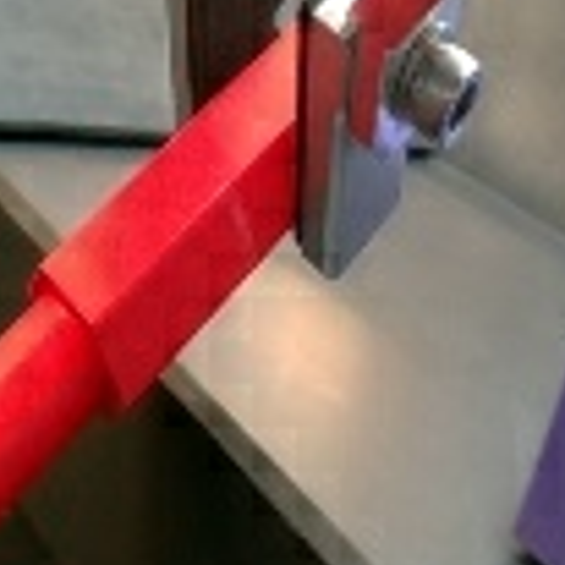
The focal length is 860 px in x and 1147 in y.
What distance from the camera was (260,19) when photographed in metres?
0.151

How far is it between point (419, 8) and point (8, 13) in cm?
29.6

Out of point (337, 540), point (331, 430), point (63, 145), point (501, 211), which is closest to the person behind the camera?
point (337, 540)

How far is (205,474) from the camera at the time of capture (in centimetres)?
13.4

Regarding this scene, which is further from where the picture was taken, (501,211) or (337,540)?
(501,211)

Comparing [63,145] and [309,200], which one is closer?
[309,200]

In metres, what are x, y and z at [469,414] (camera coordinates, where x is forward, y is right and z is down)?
(0.301, 0.065, 0.035)

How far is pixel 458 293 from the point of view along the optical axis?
0.395 meters

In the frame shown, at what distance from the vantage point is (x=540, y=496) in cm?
23.1

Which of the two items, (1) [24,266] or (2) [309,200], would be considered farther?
(1) [24,266]

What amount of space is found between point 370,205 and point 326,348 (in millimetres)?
167

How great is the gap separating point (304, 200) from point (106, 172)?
0.245 m

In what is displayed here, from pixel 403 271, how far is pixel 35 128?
0.169m

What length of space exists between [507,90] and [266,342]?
0.329m

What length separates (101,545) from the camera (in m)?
0.153

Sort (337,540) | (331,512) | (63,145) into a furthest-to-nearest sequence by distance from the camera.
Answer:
(63,145)
(331,512)
(337,540)

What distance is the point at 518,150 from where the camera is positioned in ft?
1.817

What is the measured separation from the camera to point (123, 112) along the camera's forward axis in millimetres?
399

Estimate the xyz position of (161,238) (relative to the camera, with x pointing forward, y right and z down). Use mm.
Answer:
(125, -18, -5)

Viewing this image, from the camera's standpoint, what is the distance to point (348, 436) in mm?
260

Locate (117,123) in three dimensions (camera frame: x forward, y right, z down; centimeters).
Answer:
(39.5, -7.6, -5.5)

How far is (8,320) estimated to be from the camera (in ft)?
0.574
